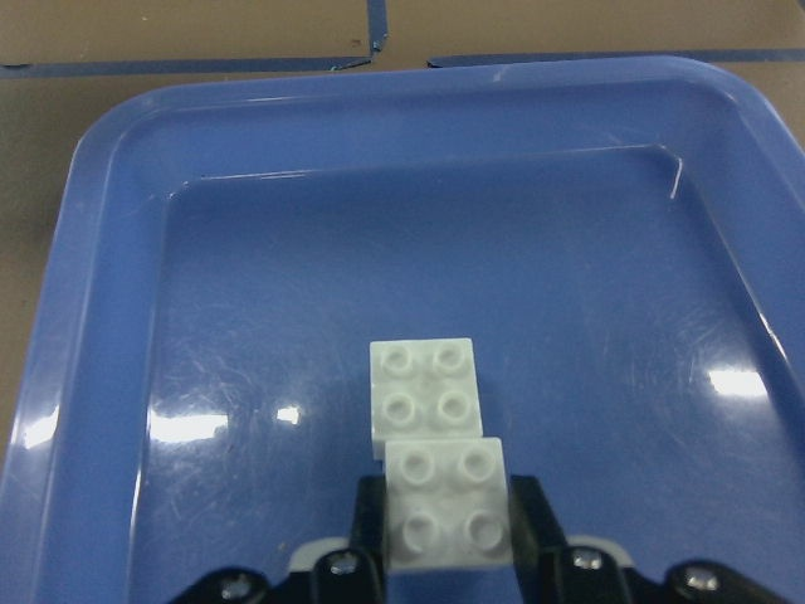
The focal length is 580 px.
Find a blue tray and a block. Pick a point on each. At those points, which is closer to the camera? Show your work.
Blue tray: at (594, 219), depth ≈ 23.7 cm
Block: at (423, 378), depth ≈ 17.7 cm
Compare the depths: 17.7 < 23.7
Closer: block
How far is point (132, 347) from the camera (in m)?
0.199
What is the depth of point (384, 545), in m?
0.124
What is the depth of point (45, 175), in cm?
24.7
